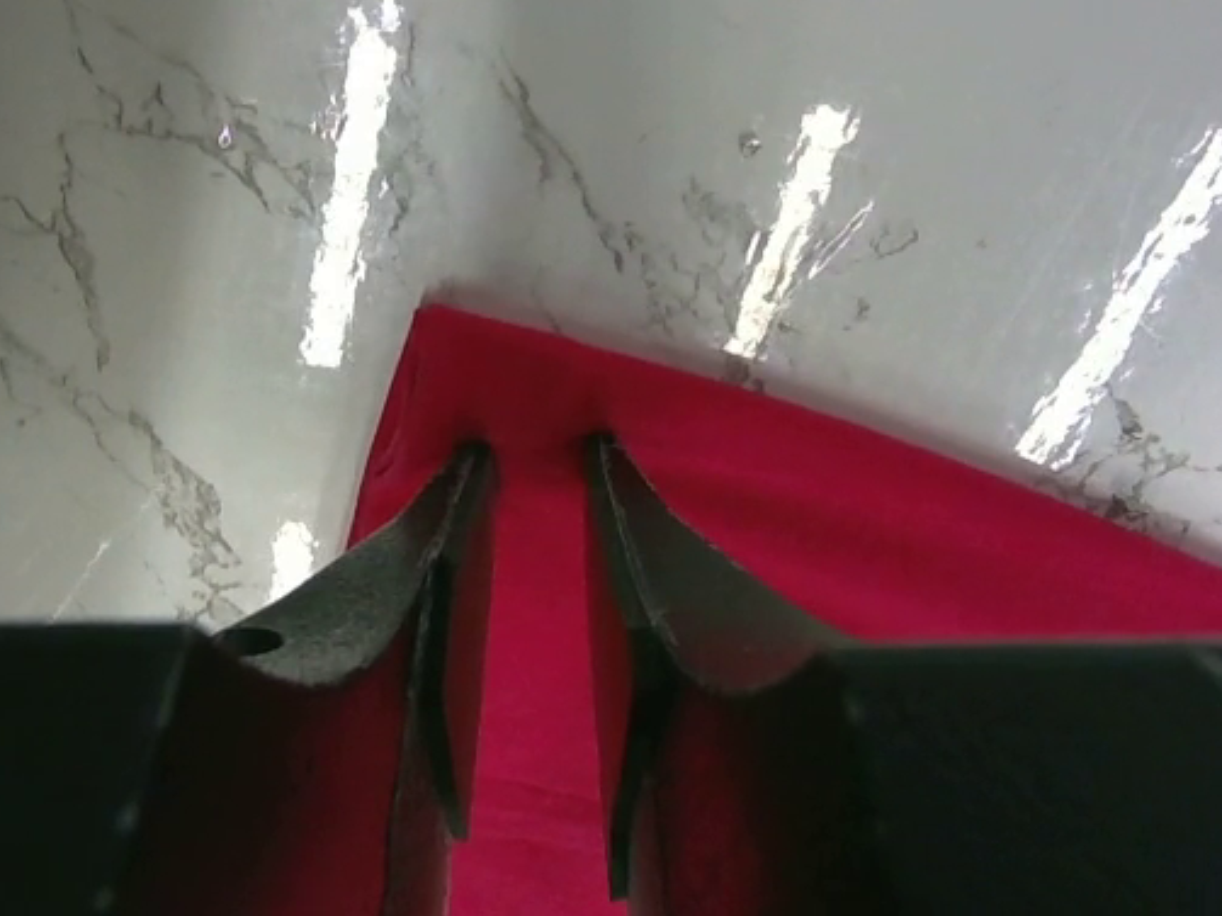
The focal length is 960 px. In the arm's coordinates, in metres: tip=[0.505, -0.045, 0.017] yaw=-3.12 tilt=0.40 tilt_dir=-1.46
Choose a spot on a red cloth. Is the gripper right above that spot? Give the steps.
Red cloth: at (900, 543)
Where the gripper would land: (532, 454)
Gap right in the picture ~ 0.060 m
Gap up in the picture ~ -0.017 m
Picture right, in the arm's axes = (cos(yaw), sin(yaw)) = (cos(-3.12), sin(-3.12)) = (-1.000, -0.022)
Picture up, in the arm's axes = (-sin(yaw), cos(yaw)) = (0.022, -1.000)
Move = gap right * picture right + gap up * picture up = 0.060 * (-1.000, -0.022) + (-0.017) * (0.022, -1.000) = (-0.060, 0.016) m
Goal = tip + move = (0.505, -0.045) + (-0.060, 0.016) = (0.445, -0.029) m
Distance to move = sqrt((-0.060)**2 + 0.016**2) = 0.062 m
Lined up (within 0.02 m)? 0.062 >= 0.02, so no
